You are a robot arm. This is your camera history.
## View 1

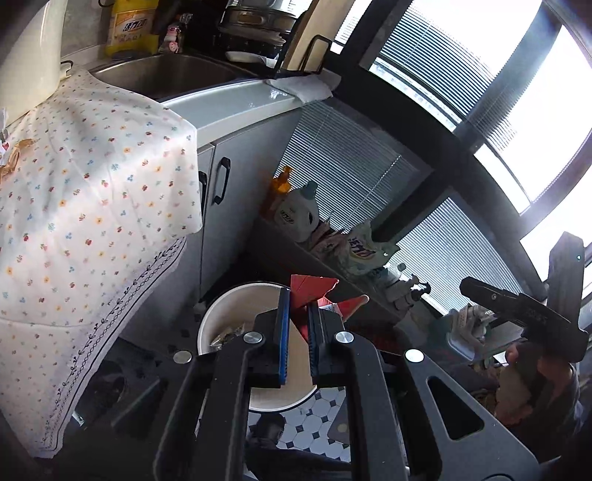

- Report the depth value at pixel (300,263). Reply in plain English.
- Depth: 979 mm.
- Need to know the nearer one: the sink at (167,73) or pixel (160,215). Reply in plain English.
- That's pixel (160,215).
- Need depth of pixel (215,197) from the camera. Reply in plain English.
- About 455 mm from the camera.
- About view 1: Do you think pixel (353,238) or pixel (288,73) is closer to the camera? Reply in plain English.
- It's pixel (288,73).
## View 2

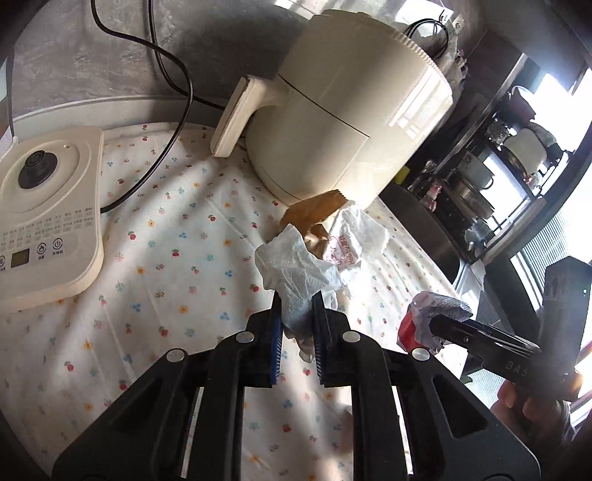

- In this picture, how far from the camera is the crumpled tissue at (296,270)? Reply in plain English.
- I'd estimate 119 mm.
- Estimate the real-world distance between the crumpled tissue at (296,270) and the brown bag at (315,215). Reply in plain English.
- About 136 mm apart.
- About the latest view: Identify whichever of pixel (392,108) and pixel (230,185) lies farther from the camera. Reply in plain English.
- The more distant is pixel (230,185).
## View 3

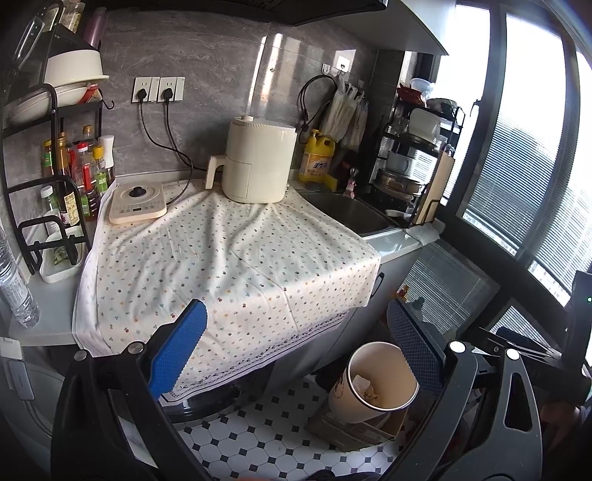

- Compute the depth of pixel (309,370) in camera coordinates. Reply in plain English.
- Around 1010 mm.
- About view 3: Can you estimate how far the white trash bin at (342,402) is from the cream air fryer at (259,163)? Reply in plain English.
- That's roughly 755 mm.
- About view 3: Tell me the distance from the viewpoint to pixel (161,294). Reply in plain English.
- That's 343 mm.
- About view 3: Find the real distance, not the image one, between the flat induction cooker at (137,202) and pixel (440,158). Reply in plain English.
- Just about 981 mm.
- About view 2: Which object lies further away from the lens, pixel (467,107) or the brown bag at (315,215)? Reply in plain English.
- Pixel (467,107) is more distant.
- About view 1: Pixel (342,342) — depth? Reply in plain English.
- Roughly 73 mm.
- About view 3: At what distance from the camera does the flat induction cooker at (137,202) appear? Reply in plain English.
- Its depth is about 528 mm.
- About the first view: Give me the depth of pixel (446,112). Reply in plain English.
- The camera is 484 mm from pixel (446,112).
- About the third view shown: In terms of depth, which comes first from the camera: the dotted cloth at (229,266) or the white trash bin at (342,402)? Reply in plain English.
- The dotted cloth is in front.
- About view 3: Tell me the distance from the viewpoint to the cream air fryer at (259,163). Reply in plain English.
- The cream air fryer at (259,163) sits about 635 mm away.
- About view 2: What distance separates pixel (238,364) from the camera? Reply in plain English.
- About 62 mm from the camera.
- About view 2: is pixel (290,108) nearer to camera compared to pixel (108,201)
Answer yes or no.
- No
